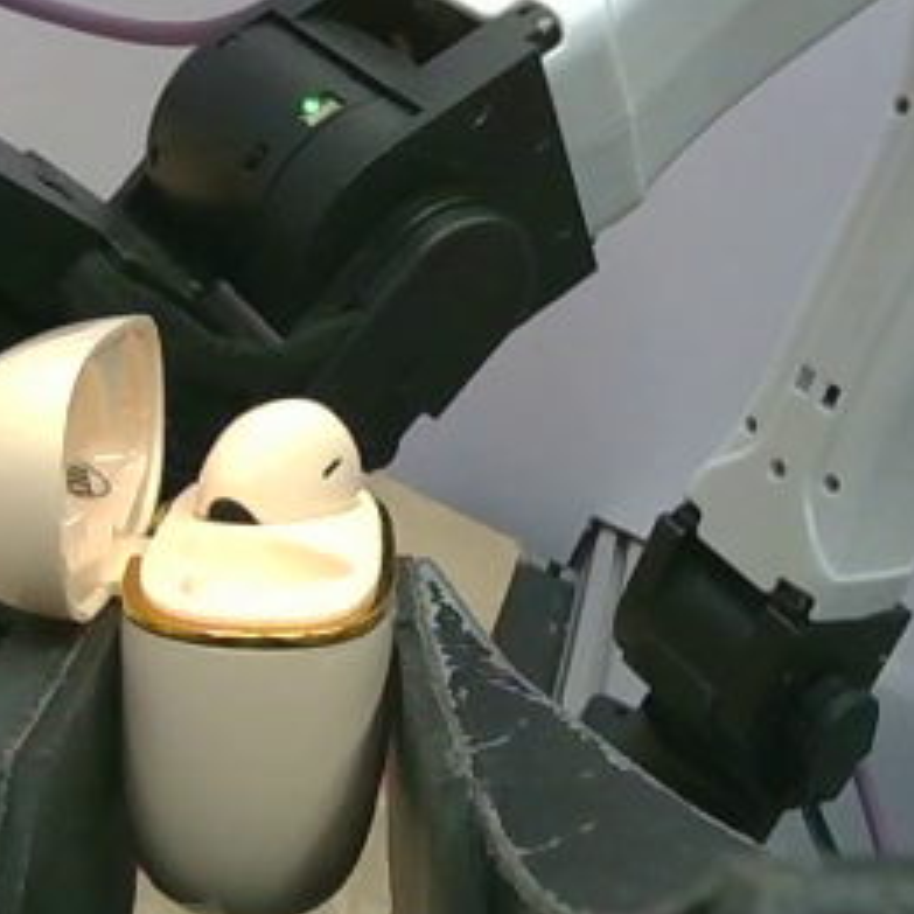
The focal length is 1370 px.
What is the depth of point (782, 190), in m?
0.716
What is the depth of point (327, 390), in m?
0.242
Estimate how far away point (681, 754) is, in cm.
47.5
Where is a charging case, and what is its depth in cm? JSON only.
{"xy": [253, 621], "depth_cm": 10.7}
